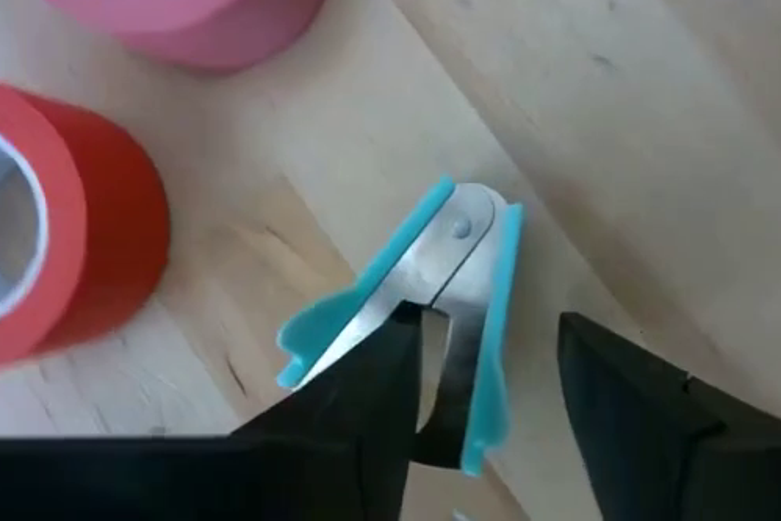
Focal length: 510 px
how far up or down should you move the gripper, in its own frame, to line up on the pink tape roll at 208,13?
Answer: 6.4 centimetres up.
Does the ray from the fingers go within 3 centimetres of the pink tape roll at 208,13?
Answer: Nope.
